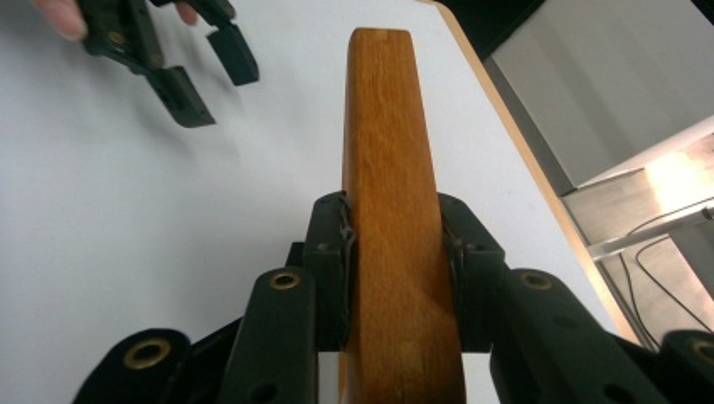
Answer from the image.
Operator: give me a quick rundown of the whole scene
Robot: A dark gripper is holding a long orange-brown wooden block over a white tabletop with a light wood edge. At the top left, a hand is holding another dark gripper-like piece. Off the table on the right there's a light-coloured panel, a bright patch of floor and some dark cables.
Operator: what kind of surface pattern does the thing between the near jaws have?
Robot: Fine wood grain
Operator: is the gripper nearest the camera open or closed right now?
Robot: It's partly open, with its jaws closed around a wooden block.
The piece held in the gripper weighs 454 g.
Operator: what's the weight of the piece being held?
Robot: It weighs 454 g.
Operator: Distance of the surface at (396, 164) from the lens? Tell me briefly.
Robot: Roughly 99 millimetres.
